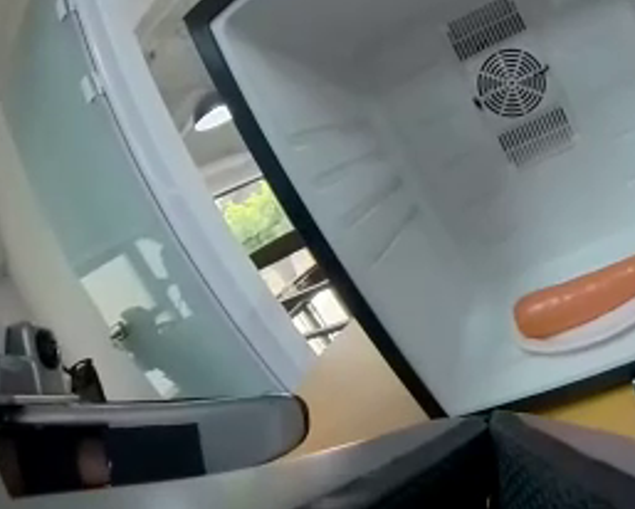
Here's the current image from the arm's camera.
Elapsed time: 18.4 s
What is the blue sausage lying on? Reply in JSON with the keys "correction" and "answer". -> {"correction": "The sausage is orange-pink, not blue.", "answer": "a white plate or tray"}
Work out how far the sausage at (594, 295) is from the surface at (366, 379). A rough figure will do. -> approx. 421 millimeters
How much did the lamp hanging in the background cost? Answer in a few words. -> Can't tell from a photo.
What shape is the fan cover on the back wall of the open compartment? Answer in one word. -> Round
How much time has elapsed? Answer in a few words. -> 18.4 s
